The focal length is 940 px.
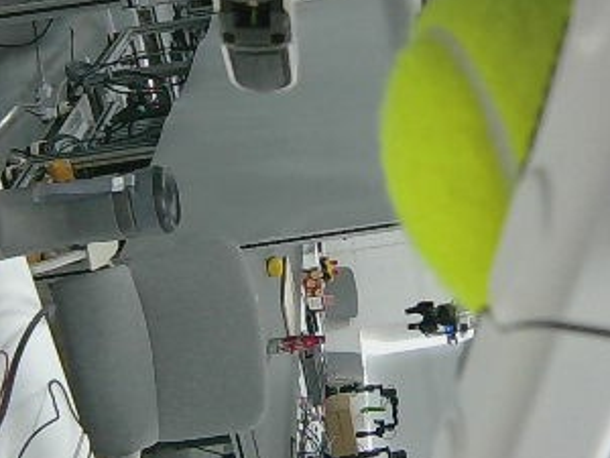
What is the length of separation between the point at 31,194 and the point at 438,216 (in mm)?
932

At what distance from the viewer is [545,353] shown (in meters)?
0.096

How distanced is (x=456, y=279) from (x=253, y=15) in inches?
3.28

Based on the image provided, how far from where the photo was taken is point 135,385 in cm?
201.7

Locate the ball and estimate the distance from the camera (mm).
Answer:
[474, 119], 119 mm

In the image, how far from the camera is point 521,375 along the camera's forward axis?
99 mm

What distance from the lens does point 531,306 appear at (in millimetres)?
95

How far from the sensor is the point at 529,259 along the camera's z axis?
93mm

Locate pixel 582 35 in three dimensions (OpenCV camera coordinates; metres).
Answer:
(0.025, -0.017, 0.081)

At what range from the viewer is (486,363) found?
10.3cm

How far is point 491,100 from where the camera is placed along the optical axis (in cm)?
11.3

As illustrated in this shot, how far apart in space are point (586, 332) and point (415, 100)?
0.151 ft

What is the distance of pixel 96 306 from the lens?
196.1cm

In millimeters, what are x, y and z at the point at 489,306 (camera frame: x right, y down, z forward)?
(20, 8, 103)
